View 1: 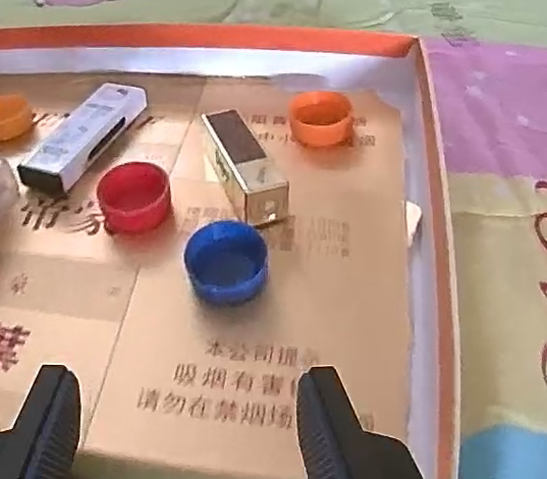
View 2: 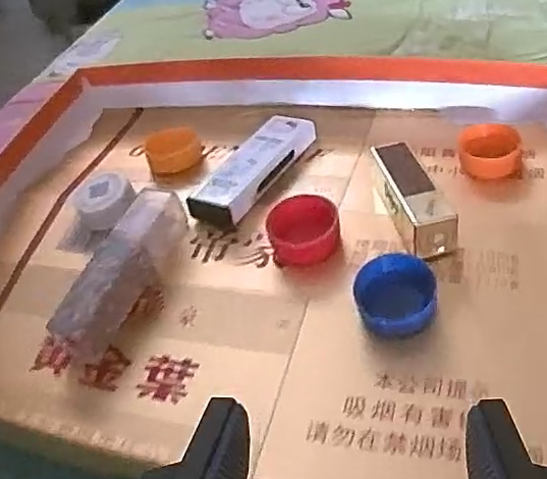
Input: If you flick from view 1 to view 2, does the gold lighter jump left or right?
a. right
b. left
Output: a.
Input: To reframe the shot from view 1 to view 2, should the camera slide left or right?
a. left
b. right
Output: a.
